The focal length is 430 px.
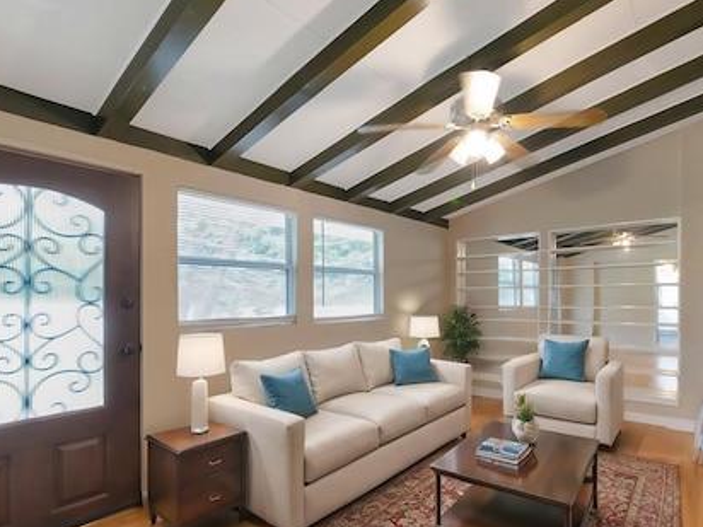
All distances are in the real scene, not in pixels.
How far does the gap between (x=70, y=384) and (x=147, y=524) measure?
0.94 meters

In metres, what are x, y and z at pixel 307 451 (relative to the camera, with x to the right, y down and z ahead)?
(-0.22, 1.07, 2.54)

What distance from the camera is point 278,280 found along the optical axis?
3.99 m

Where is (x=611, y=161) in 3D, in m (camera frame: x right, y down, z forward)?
(2.88, -1.13, 4.40)

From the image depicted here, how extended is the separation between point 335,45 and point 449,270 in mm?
3942

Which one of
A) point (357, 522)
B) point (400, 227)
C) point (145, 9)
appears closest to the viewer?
point (145, 9)

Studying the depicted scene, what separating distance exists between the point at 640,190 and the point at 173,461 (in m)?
4.70

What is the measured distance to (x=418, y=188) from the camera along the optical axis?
475cm

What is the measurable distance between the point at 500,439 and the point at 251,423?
150 cm

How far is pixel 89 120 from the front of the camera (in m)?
2.90

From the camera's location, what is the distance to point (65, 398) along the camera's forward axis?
282 centimetres

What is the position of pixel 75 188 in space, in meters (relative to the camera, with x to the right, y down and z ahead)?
(-1.59, -0.44, 2.86)

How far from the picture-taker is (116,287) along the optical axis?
3.00m

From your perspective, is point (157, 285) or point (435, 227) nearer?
point (157, 285)

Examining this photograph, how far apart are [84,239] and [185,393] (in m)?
1.19

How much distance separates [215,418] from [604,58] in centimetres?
350

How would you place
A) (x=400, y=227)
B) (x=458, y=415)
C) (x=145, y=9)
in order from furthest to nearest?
(x=400, y=227) > (x=458, y=415) > (x=145, y=9)

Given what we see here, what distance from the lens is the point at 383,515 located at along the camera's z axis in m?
2.65

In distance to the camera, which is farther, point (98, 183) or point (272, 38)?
point (98, 183)

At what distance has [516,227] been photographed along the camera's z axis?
17.0 ft

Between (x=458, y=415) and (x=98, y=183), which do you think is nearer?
(x=98, y=183)

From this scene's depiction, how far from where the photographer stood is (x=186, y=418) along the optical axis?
10.6 ft

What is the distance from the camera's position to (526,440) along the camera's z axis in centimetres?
241
